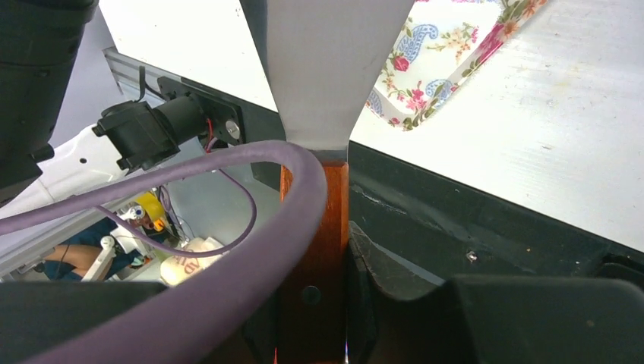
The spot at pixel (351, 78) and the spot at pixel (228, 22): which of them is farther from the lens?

the spot at pixel (228, 22)

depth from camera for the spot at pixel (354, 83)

11.0 cm

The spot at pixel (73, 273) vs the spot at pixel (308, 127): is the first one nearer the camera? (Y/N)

N

